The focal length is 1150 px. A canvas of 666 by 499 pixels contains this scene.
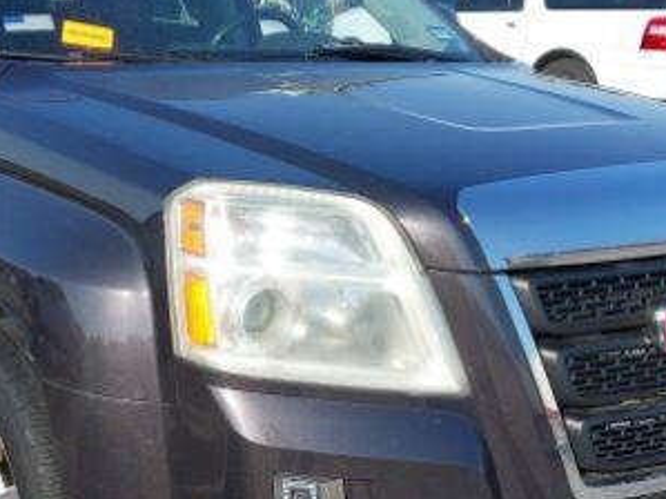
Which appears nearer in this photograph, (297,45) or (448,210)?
(448,210)

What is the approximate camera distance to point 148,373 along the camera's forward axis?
186 centimetres

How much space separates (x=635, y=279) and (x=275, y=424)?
70 cm

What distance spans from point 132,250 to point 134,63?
951 mm

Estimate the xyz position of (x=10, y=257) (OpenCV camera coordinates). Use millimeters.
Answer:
(-596, 14, 2089)

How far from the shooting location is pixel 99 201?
201 cm

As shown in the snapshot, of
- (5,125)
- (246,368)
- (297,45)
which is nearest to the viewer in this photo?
(246,368)

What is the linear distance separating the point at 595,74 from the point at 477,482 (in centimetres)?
1074

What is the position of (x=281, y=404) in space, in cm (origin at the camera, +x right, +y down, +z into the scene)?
(-8, 25, 181)

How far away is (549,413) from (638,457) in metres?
0.25

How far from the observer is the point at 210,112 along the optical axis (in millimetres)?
2253

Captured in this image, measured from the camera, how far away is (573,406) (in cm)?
196

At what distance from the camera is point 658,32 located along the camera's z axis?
11.5 m

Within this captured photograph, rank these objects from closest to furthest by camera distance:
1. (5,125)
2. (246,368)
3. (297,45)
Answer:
(246,368)
(5,125)
(297,45)

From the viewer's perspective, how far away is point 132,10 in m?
2.97

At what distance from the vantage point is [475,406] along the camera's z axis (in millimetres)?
1871

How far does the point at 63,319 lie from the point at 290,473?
0.48 meters

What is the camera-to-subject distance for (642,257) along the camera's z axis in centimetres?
203

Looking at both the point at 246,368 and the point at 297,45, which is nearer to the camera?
the point at 246,368

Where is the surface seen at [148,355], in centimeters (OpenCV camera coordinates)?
(-30, 17, 186)

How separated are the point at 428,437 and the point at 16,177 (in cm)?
96

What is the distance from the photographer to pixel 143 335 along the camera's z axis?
187 centimetres

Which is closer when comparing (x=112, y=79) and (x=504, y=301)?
(x=504, y=301)
